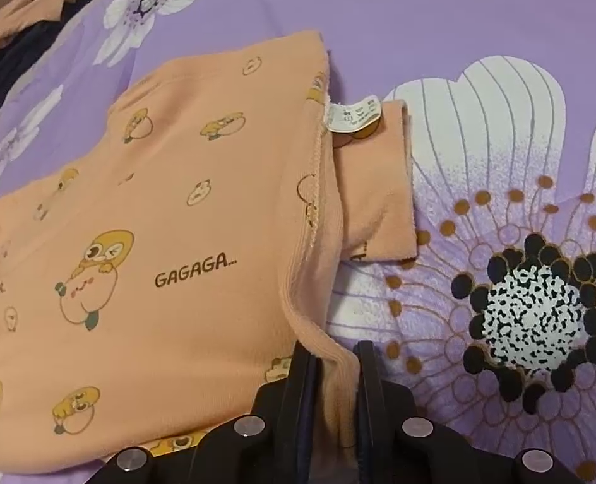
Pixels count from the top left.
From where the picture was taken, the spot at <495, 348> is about 9 centimetres away.
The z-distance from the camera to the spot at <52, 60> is 60 centimetres.
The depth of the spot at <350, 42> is 22 centimetres.
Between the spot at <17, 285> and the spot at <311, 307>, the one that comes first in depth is the spot at <311, 307>.
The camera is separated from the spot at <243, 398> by 11 centimetres.
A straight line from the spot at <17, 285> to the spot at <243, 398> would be 17 centimetres long.
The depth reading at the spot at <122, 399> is 12 centimetres.
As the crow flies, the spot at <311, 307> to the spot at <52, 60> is 79 centimetres.
